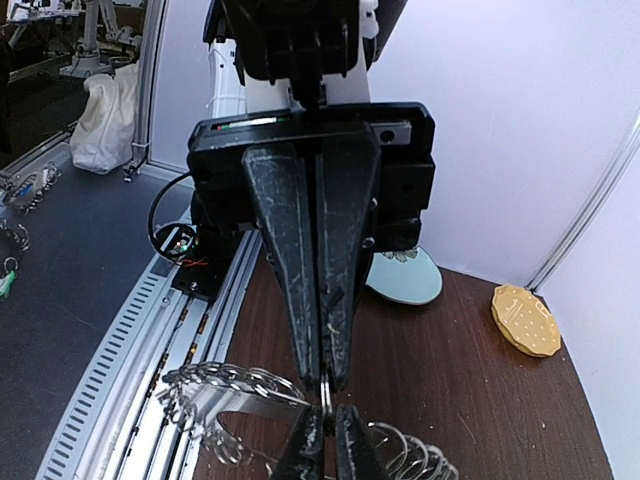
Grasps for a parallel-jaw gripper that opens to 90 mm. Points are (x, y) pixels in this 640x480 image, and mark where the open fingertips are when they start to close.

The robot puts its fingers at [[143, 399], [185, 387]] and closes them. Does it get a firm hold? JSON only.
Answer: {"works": true}

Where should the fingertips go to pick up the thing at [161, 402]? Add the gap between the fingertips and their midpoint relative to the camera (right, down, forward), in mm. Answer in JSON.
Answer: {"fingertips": [[143, 403], [187, 392]], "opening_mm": 54, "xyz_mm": [-177, 179, 321]}

